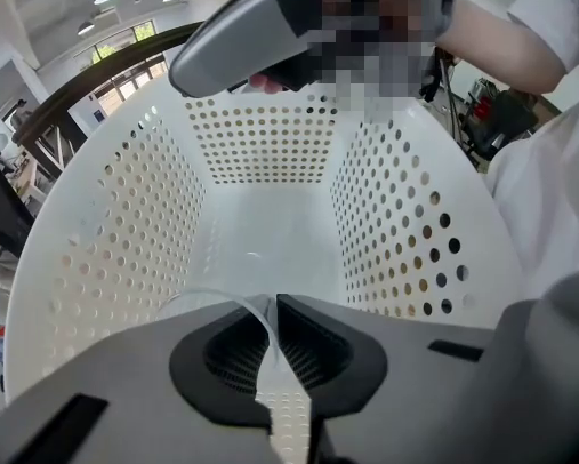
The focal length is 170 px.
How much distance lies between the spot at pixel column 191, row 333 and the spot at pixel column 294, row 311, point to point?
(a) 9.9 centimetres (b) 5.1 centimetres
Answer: (b) 5.1 centimetres
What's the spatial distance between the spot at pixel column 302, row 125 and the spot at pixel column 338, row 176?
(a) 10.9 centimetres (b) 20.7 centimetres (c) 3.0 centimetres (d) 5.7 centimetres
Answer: (a) 10.9 centimetres
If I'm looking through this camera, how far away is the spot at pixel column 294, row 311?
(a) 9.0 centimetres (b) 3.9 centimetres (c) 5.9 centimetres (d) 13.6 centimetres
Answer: (a) 9.0 centimetres
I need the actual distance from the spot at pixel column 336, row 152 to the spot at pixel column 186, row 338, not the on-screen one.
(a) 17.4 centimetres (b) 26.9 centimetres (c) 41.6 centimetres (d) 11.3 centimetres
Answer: (b) 26.9 centimetres
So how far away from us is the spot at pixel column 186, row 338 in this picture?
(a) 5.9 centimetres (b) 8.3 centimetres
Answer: (a) 5.9 centimetres
